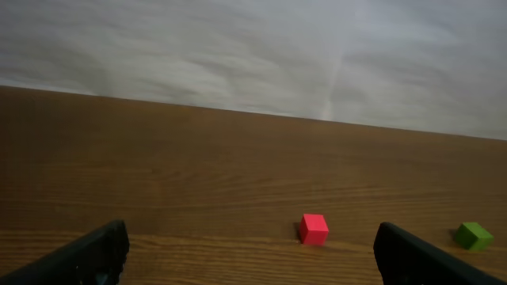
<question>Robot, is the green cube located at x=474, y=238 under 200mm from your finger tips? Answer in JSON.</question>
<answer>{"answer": false}</answer>
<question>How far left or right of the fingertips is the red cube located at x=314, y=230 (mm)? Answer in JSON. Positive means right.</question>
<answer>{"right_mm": 68}</answer>
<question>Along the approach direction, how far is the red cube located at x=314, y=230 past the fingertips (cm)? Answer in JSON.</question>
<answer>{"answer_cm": 15.9}</answer>
